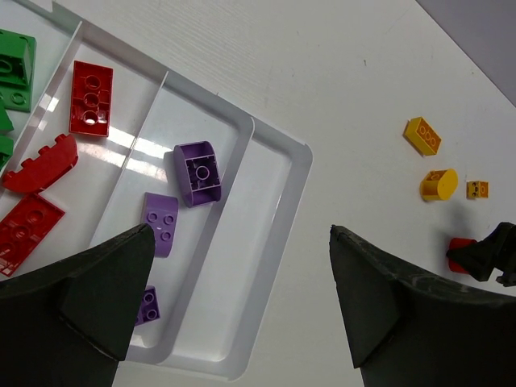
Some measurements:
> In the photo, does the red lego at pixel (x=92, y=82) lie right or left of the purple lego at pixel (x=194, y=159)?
Left.
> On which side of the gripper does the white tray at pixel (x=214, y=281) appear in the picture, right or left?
Left.
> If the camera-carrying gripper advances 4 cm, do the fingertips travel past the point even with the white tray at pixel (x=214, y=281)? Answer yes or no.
No.
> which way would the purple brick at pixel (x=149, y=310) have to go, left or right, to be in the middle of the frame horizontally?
Right.
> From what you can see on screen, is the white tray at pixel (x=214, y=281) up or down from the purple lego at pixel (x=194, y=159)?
Down.
